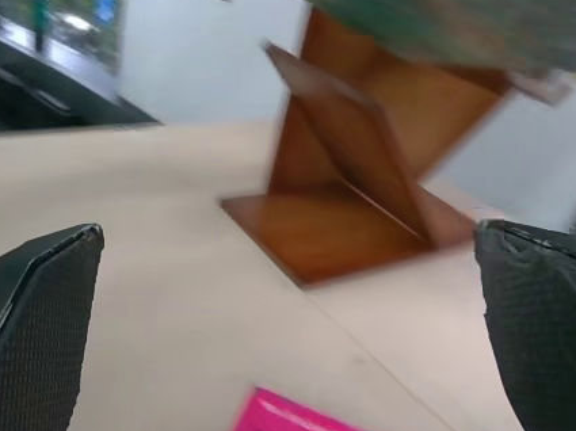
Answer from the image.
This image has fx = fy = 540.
Tell me the distance from the camera to the point at (416, 422).
A: 0.565 meters
B: 0.156 meters
C: 0.239 meters
D: 0.368 meters

D

How far back from the lens is the point at (366, 370)?
A: 0.402 meters
B: 0.261 meters
C: 0.619 meters
D: 0.952 meters

A

What's the range from the camera to the point at (328, 292)?
A: 0.749 meters
B: 0.307 meters
C: 0.479 meters
D: 0.196 meters

C

Pick the farther one: the point at (71, 273) or the point at (315, 279).
A: the point at (315, 279)
B: the point at (71, 273)

A

At what distance from the camera does the point at (392, 412) appear?
A: 0.717 meters
B: 0.371 meters

B

Q: distance between the point at (71, 273) and the point at (392, 412)?
A: 0.328 meters
B: 0.671 meters

A

If I'm looking through this camera, how far away is the point at (377, 380)?
A: 0.587 meters
B: 0.394 meters

B

